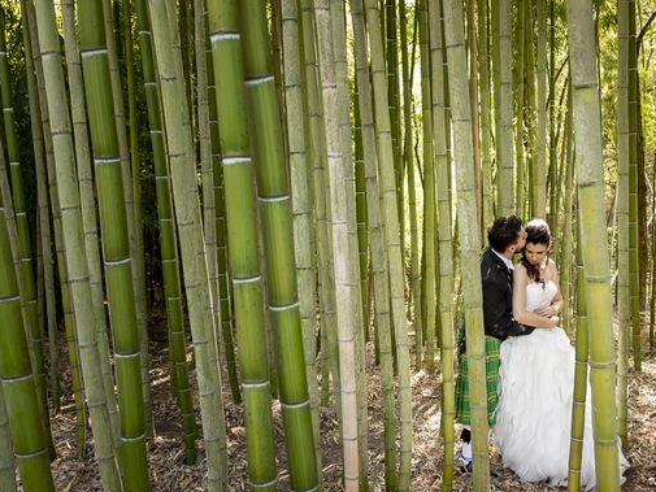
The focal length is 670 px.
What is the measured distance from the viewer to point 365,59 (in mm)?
2004

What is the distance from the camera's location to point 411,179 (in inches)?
148

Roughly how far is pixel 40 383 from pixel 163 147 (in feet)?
3.51

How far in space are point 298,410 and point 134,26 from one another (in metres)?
4.39

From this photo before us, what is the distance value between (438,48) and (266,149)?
3.25 ft

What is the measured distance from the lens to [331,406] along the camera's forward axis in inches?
133

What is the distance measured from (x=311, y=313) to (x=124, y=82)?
325 centimetres

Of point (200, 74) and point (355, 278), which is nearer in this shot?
point (355, 278)

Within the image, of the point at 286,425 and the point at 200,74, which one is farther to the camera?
the point at 200,74

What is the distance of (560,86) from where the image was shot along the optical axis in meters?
5.64

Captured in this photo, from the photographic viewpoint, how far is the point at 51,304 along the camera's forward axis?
3.07 meters

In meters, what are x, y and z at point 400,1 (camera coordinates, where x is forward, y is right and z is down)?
(3.03, 0.33, -1.12)

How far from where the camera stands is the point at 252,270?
3.68 ft

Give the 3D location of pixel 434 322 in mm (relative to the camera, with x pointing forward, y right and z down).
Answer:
(3765, 601, 431)

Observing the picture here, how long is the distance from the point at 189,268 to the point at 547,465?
1.70 meters

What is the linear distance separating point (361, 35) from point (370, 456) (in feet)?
5.76

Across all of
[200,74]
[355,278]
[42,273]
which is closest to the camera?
[355,278]

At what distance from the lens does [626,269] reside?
8.02 ft

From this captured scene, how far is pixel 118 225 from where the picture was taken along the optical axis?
1.32 metres

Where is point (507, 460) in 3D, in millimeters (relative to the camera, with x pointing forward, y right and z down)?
(2760, 741, 885)

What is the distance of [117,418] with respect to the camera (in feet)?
8.22

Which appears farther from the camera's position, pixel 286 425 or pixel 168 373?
pixel 168 373

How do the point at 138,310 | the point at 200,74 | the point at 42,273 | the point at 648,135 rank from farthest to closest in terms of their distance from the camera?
1. the point at 648,135
2. the point at 42,273
3. the point at 138,310
4. the point at 200,74
